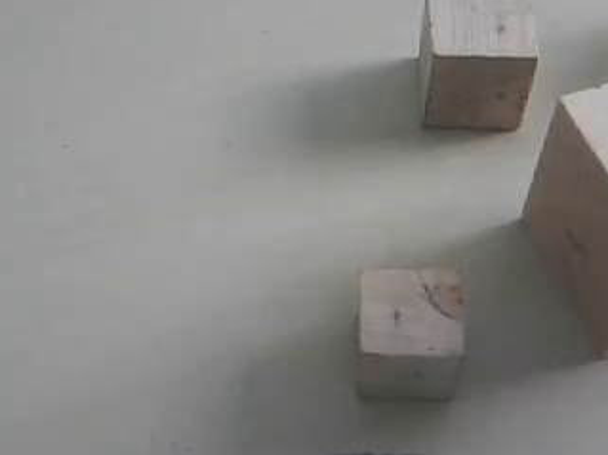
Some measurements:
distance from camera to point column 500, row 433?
About 0.366 metres

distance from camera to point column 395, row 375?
About 0.358 metres

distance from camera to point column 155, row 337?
About 0.394 metres

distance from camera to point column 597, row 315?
About 0.379 metres

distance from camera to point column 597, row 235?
About 0.361 metres

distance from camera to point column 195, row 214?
About 0.431 metres

